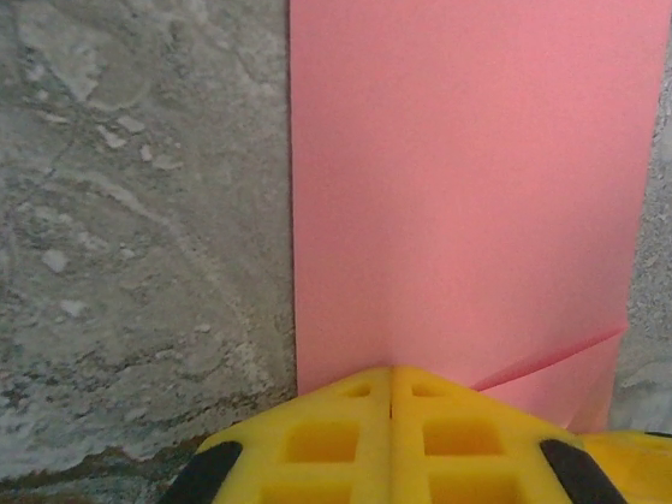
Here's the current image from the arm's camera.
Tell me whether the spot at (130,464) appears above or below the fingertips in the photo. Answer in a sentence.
In the photo, the spot at (130,464) is below the fingertips.
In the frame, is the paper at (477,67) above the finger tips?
Yes.
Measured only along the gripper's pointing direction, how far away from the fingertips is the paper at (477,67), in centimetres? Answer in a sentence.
Along where the gripper points, the separation between its tips and the paper at (477,67) is 2.2 cm.
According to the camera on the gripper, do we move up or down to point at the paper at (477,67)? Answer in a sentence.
In the gripper's camera frame, the direction toward the paper at (477,67) is up.
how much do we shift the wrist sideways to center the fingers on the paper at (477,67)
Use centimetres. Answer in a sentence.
I need to move sideways to line up with the paper at (477,67), and the move is 1.6 cm right.
